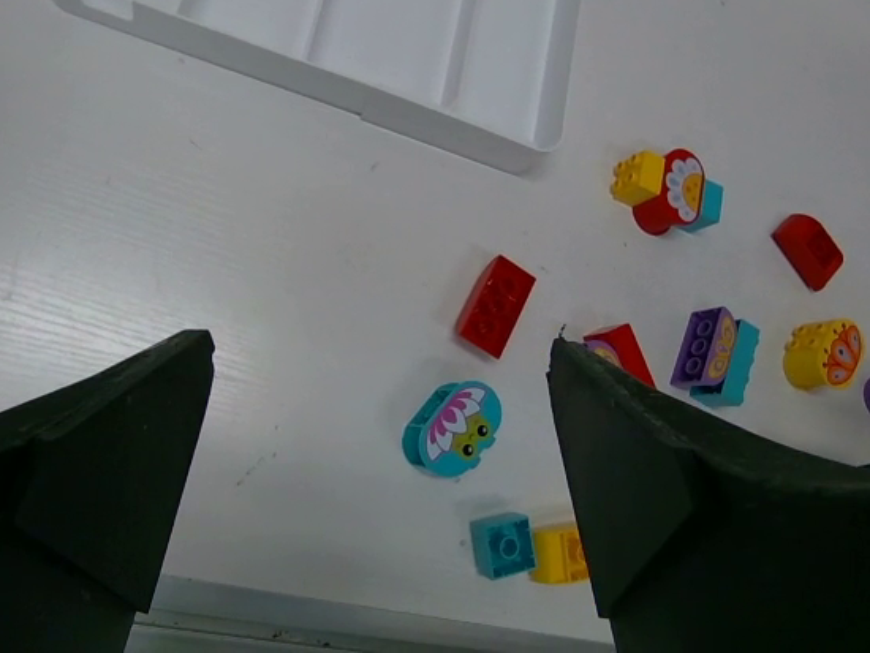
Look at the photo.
Operator: Compute the distance along the gripper's forward axis from the finger tips to the small teal brick at (730, 392). Reply in plain English.
Robot: 0.139 meters more.
Operator: How far to the side of the end effector does the purple brick at (709, 340) lie? Reply in plain English.
Robot: About 0.234 meters right.
Operator: Do I correct left or right to get aligned with the small teal brick at (730, 392)? Reply in plain English.
Robot: I'm going with right.
Operator: Does the lego at (499, 298) lie closer than 0.66 meters to the tips of the claw? Reply YES or NO.
Robot: YES.
